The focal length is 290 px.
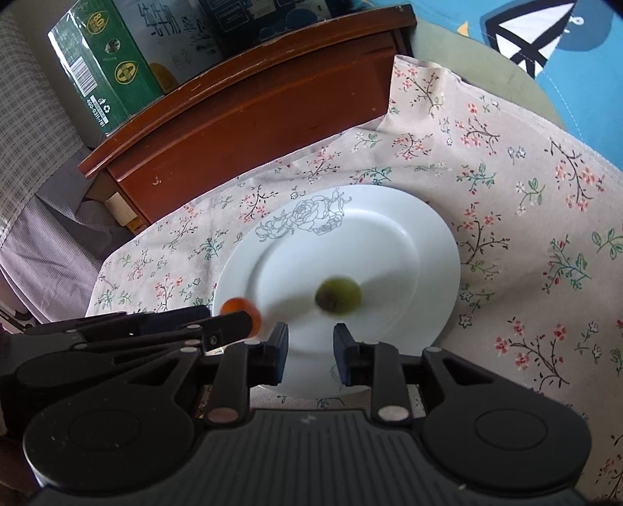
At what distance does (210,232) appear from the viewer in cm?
35.1

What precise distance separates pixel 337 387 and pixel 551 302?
0.522ft

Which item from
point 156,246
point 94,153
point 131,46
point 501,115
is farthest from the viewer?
point 156,246

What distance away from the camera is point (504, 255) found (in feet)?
0.61

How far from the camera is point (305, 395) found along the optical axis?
0.17m

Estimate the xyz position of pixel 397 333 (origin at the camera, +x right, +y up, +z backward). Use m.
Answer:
(0.058, -0.046, -0.176)

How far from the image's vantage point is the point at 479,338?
0.521ft

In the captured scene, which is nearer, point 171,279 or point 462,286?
point 462,286

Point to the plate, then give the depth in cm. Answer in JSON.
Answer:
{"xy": [389, 241], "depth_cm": 23.3}

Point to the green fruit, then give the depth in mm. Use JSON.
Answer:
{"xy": [337, 295], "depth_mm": 219}

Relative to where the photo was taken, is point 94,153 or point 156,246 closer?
point 94,153

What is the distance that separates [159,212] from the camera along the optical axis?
0.40m

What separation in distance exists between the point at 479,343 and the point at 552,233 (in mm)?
106

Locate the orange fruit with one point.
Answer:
[241, 305]

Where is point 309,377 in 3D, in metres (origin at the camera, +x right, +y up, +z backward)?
(0.001, -0.074, -0.176)

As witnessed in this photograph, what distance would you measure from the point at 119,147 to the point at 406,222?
0.36 meters

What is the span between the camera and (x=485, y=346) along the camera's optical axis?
15.4cm

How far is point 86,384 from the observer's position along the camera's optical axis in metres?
0.07

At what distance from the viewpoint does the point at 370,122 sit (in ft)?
1.15

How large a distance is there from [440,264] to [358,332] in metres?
0.08
